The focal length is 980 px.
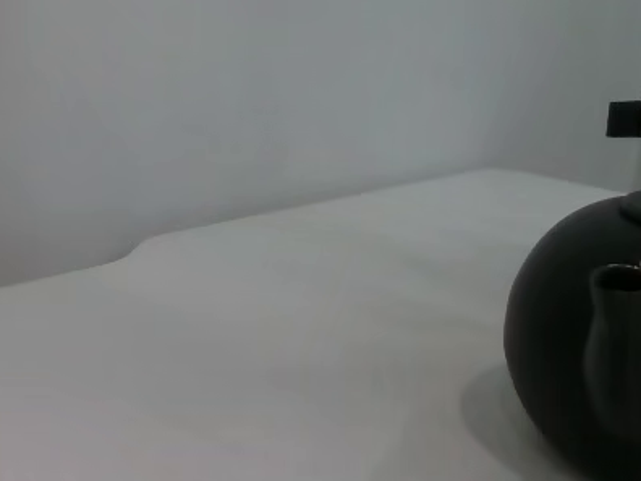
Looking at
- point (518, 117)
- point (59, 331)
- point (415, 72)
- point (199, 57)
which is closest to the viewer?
point (59, 331)

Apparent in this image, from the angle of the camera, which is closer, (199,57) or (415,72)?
(199,57)

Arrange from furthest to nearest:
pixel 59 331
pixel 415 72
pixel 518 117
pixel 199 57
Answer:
pixel 518 117 > pixel 415 72 > pixel 199 57 > pixel 59 331

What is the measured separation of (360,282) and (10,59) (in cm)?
21.8

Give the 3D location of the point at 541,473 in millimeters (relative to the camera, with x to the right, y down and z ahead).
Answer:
(80, 85, 372)

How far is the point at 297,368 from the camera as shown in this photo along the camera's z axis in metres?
0.436

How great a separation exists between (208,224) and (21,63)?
0.171 m

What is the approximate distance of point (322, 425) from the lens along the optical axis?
39.0 cm

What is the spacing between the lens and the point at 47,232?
20.42 inches

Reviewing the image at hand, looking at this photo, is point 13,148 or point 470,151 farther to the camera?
point 470,151

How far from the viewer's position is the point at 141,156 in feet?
1.825

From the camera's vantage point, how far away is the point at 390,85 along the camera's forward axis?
0.695 metres

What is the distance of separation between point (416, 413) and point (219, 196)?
0.249 metres

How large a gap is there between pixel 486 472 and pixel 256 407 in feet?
0.305

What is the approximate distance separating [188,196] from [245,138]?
0.053m

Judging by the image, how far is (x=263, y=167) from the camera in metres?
0.630

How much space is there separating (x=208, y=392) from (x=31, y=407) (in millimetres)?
72

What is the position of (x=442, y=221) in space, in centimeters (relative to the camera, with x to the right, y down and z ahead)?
(8.2, -1.3, 67.1)

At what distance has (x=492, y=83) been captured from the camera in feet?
2.554

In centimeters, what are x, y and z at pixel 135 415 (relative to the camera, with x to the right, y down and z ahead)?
(-7.3, 6.9, 38.5)

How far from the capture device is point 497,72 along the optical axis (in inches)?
30.68

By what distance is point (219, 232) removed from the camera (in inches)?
24.14
